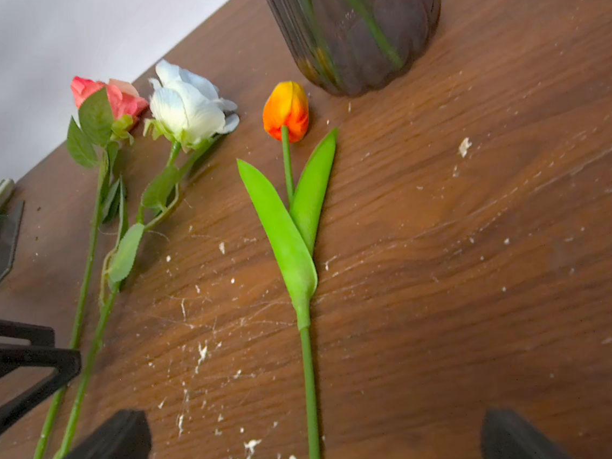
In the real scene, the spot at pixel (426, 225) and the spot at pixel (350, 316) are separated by 0.058 meters, point to point.
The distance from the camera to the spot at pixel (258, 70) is 0.356 meters.
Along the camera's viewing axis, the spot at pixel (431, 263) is 0.178 meters out.
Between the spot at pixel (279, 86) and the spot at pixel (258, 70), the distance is 0.103 meters.
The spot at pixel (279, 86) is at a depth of 0.268 meters.
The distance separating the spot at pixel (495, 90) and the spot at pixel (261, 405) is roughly 0.203 meters.
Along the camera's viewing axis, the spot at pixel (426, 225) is 0.188 meters out.
